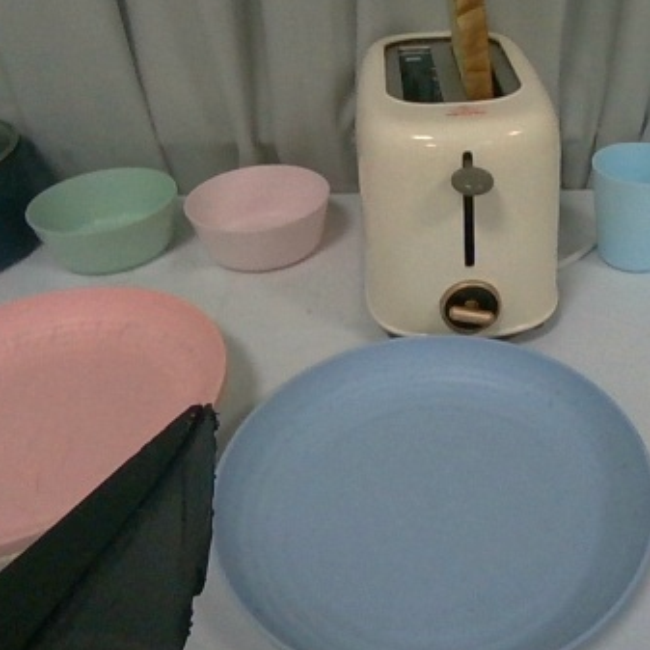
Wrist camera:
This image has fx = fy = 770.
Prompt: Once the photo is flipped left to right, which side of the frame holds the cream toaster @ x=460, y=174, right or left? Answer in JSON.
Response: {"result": "left"}

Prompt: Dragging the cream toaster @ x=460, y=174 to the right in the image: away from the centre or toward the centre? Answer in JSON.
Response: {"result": "away from the centre"}

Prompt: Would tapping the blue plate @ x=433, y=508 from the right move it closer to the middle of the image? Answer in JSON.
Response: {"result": "yes"}

